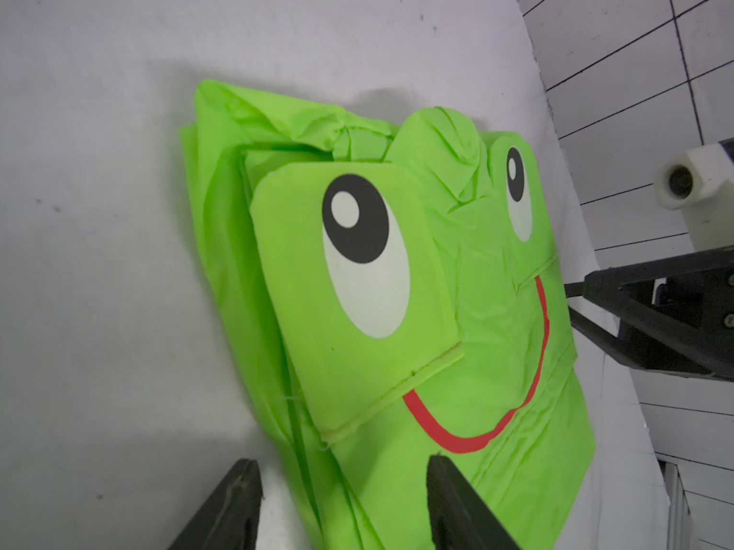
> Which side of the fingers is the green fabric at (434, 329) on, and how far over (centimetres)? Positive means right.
4.3
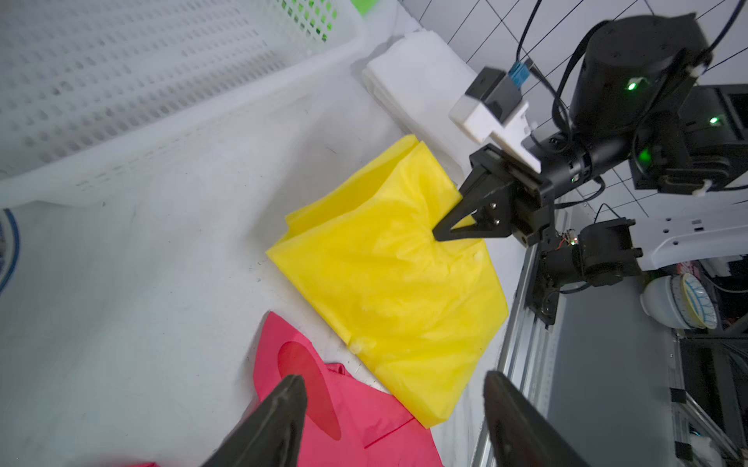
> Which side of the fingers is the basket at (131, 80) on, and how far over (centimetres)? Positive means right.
-24.8
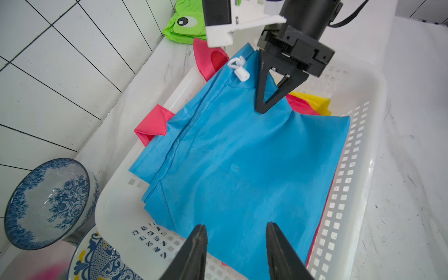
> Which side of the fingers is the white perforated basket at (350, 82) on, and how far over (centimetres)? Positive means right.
20.1
